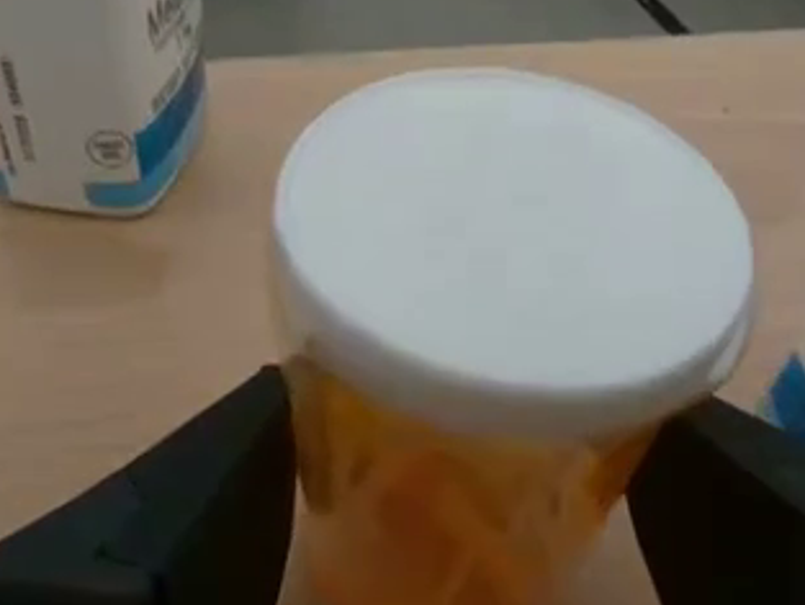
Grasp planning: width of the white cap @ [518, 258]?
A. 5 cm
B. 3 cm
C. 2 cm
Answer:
A. 5 cm
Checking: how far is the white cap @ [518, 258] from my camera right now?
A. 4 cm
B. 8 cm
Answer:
B. 8 cm
